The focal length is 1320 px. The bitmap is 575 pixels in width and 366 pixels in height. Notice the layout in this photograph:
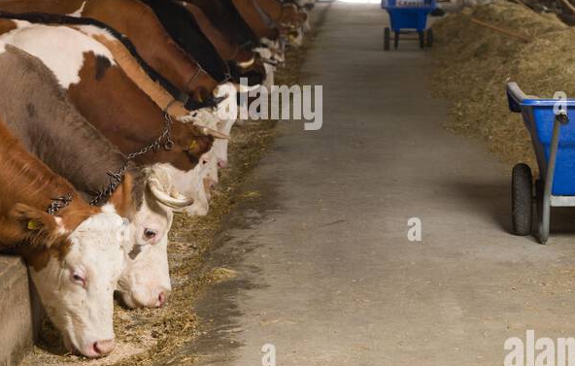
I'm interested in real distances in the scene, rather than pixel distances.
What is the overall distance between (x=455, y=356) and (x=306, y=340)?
76cm

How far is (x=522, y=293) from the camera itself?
7.39 m

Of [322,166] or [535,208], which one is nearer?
[535,208]

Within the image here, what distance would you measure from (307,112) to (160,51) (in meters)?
3.75

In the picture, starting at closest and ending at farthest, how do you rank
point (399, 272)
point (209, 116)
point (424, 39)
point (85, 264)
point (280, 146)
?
point (85, 264) → point (399, 272) → point (209, 116) → point (280, 146) → point (424, 39)

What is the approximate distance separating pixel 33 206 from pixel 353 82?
13.1 m

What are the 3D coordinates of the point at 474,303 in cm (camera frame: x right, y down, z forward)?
(102, 65, 720)

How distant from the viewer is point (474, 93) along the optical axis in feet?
53.2

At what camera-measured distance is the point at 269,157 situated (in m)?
12.3

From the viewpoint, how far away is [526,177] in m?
8.75

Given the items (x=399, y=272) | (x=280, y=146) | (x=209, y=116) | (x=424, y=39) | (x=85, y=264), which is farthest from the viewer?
(x=424, y=39)

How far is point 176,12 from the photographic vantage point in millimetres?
13781

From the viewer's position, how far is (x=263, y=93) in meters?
14.9

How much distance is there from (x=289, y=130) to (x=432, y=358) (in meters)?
8.17

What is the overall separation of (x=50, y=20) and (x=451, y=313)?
447 centimetres

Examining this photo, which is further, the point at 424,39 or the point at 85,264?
the point at 424,39

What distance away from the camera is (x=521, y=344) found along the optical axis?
642cm

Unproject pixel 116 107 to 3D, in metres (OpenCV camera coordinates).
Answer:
(-1.15, -0.51, 8.80)

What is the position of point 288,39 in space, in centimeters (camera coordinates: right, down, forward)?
(3, -261, 2390)

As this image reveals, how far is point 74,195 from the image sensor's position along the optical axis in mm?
6315

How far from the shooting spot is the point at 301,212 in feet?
32.1

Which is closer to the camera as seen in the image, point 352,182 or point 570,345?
point 570,345

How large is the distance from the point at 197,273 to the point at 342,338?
1836 millimetres
